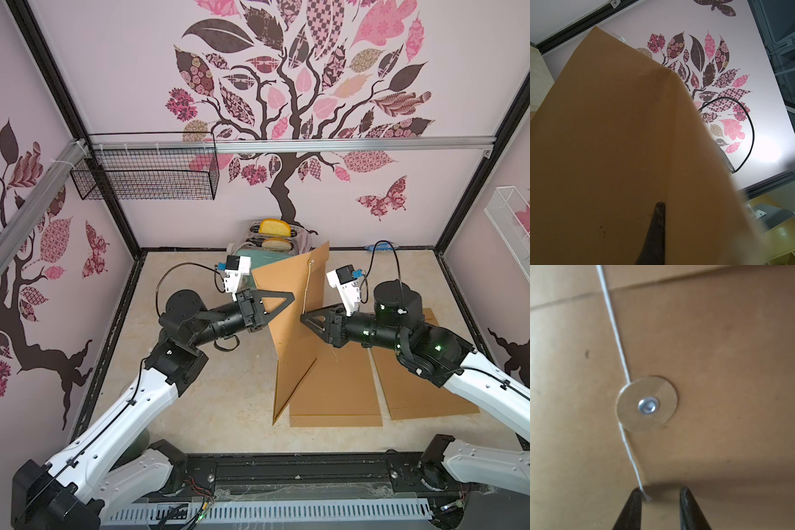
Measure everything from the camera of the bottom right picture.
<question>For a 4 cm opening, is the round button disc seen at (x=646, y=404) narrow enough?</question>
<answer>yes</answer>
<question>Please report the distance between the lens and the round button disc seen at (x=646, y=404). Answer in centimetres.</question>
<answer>7.1</answer>
